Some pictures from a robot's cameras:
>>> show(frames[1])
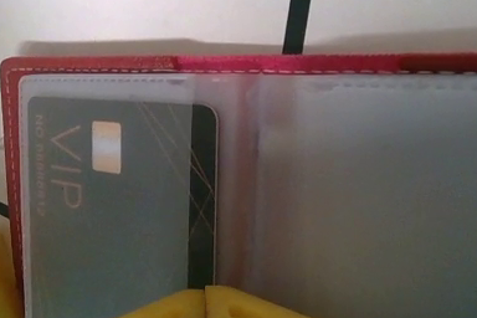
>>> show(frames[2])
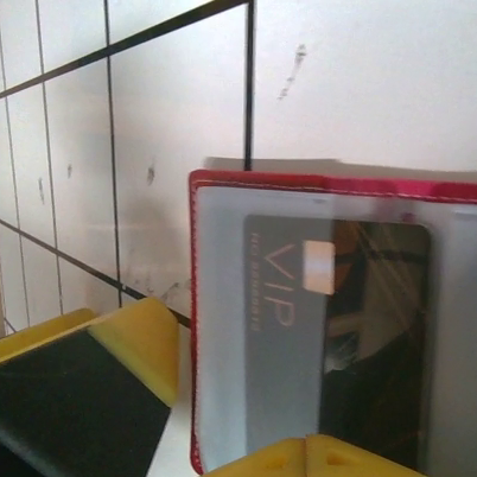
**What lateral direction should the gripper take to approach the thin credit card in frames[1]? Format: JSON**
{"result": "left"}

